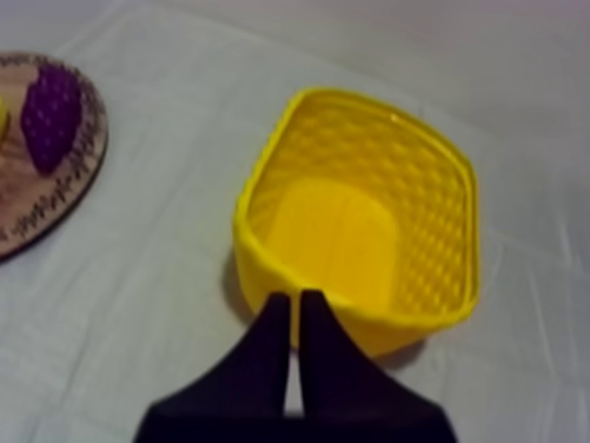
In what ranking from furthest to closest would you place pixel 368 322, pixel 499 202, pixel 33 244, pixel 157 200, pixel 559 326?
pixel 499 202
pixel 559 326
pixel 157 200
pixel 33 244
pixel 368 322

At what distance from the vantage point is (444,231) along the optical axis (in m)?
0.396

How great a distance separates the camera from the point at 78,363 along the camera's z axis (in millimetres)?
302

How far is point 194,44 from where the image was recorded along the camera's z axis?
0.565m

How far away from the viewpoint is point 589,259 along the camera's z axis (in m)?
0.532

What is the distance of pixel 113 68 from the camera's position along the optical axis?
1.631 ft

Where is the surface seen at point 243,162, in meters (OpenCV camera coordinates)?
(-0.053, -0.060, 0.462)

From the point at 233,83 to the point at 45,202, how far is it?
27.1cm

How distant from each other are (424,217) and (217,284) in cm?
20.6

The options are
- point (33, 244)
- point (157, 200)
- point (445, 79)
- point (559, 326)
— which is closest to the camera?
point (33, 244)

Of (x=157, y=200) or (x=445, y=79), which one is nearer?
(x=157, y=200)

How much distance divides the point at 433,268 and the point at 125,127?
1.092 ft

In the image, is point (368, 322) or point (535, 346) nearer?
point (368, 322)

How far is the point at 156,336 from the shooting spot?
0.333 meters

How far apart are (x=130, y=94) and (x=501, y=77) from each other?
0.492 metres

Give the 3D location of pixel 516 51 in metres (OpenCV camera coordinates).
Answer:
(0.304, -0.237, 0.548)

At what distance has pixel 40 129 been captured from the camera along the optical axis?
0.367 m

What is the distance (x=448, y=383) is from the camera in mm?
373

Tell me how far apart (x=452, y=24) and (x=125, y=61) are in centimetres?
42.9

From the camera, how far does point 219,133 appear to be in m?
0.478

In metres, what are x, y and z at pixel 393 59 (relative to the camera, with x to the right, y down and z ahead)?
(0.138, -0.228, 0.606)

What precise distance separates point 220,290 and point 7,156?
25.4 cm

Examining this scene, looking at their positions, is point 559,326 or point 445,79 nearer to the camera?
point 559,326
